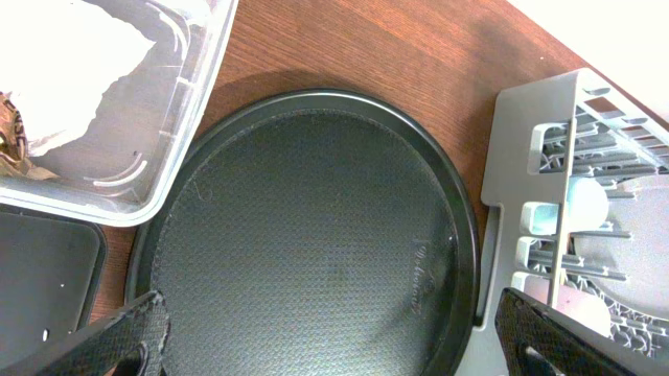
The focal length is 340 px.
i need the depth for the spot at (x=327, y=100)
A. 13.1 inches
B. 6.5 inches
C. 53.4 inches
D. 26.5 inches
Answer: A.
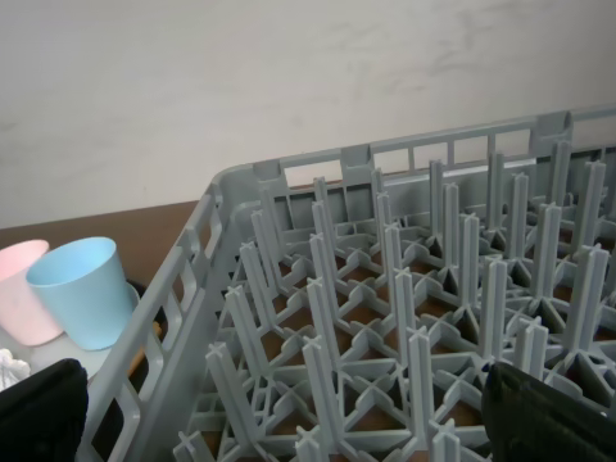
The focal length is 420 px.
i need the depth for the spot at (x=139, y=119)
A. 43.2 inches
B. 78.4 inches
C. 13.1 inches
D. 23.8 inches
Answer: D.
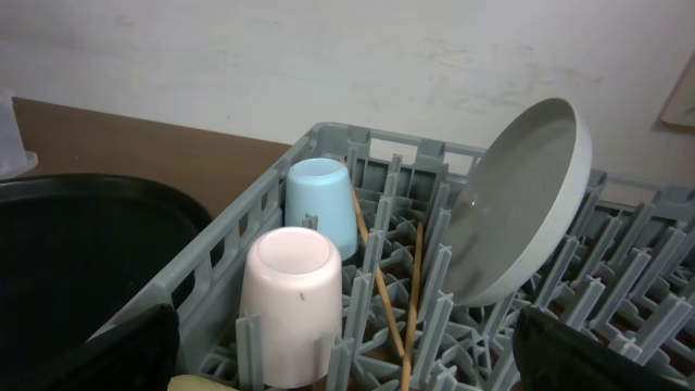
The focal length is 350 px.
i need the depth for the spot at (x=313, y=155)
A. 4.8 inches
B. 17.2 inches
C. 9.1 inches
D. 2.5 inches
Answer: B.
